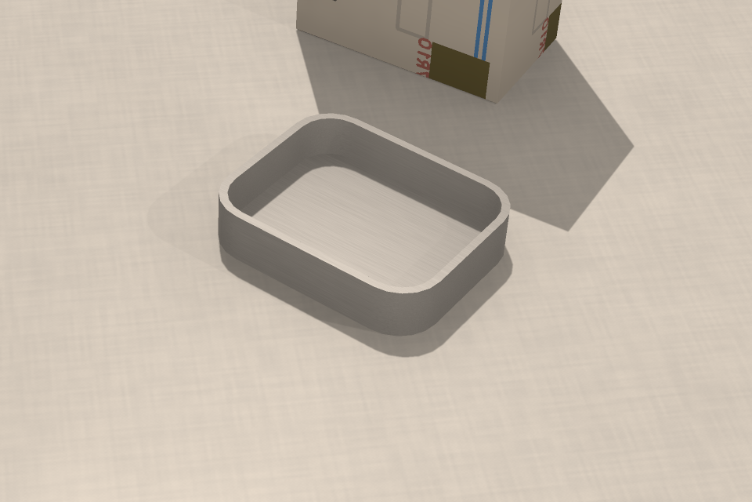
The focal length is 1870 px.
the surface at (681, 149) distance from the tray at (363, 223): 141 mm
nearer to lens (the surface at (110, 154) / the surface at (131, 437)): the surface at (131, 437)
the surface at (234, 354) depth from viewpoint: 643 mm
